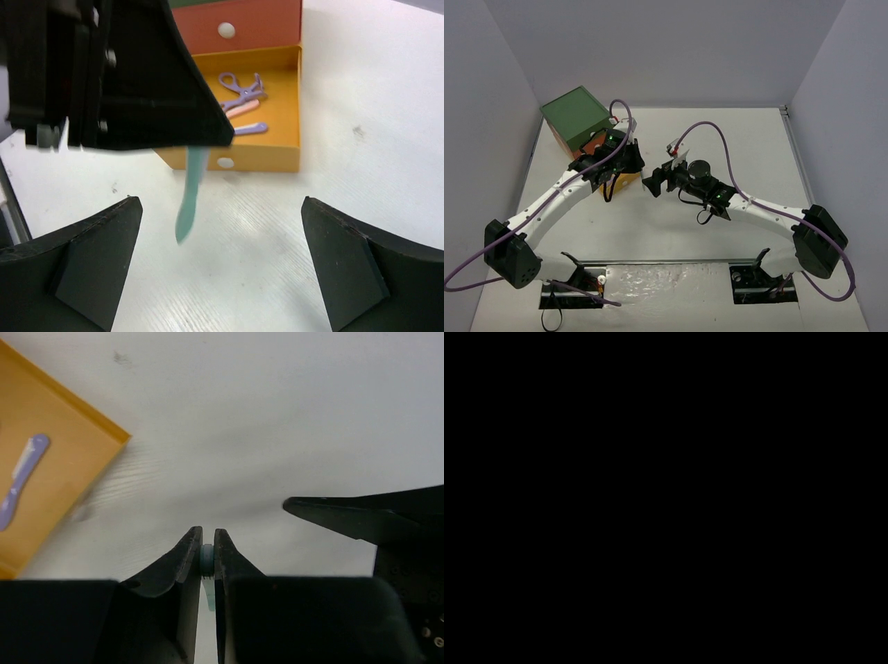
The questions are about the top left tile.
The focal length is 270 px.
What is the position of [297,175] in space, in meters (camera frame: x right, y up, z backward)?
(0.100, -0.013, -0.350)

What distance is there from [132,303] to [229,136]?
0.269 metres

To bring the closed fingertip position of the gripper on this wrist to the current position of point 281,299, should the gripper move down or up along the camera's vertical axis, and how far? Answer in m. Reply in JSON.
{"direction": "down", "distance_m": 0.122}

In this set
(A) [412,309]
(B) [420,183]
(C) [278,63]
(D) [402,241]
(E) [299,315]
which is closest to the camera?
(A) [412,309]

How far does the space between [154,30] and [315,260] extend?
0.124 m

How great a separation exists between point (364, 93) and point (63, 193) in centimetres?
48.1

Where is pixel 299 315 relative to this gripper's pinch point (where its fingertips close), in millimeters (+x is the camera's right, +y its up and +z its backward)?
(81, -132, -127)

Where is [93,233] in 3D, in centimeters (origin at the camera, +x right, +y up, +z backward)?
(-4.5, -2.4, -9.6)

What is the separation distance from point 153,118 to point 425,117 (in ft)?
1.204

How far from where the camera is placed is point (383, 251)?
74mm

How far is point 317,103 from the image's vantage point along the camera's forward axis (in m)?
0.397

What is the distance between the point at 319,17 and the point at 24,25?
1.698ft

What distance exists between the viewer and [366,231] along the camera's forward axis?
9.2 centimetres

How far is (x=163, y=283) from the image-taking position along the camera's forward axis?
0.325m

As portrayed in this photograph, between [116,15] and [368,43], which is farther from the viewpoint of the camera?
[368,43]

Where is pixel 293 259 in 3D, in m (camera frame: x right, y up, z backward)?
(0.082, -0.106, -0.303)

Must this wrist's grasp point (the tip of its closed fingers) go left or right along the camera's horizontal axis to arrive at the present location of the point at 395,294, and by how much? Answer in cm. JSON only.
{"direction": "right", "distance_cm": 4.4}

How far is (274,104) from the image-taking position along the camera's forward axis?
41.0 centimetres

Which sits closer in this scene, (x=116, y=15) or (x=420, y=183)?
(x=116, y=15)

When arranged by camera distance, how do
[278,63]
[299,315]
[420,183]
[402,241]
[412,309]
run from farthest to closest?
1. [278,63]
2. [420,183]
3. [299,315]
4. [402,241]
5. [412,309]

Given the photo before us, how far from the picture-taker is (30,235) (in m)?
0.406

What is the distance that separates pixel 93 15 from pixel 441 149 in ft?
1.259

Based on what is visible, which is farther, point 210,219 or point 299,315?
point 210,219

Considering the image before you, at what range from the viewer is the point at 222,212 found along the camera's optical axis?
13.79 inches

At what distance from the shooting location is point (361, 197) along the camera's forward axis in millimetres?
317

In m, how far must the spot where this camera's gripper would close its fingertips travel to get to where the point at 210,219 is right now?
0.207

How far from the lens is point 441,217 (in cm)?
28.7
